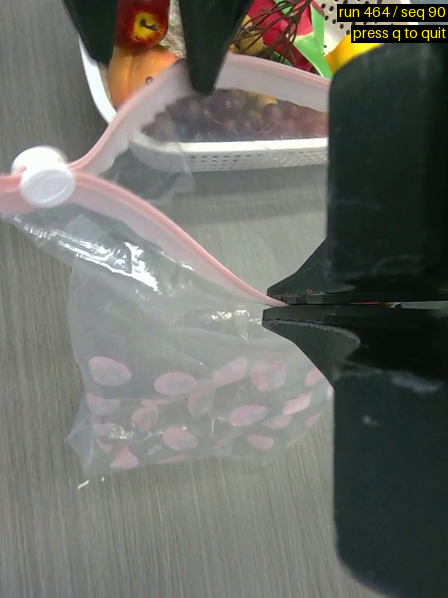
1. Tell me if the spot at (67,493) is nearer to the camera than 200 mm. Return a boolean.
False
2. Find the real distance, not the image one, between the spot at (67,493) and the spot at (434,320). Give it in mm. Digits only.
371
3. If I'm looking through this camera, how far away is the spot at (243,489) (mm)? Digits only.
369
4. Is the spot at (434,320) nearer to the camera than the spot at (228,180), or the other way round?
spot at (434,320)
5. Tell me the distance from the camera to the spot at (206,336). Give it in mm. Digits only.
379
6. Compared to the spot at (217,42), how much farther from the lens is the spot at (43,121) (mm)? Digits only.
222
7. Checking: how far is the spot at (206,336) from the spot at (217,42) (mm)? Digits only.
263
